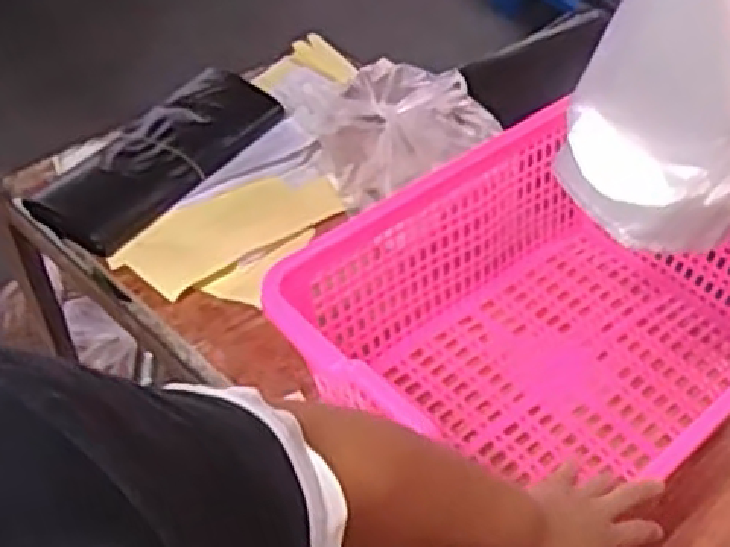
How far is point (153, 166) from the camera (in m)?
1.060
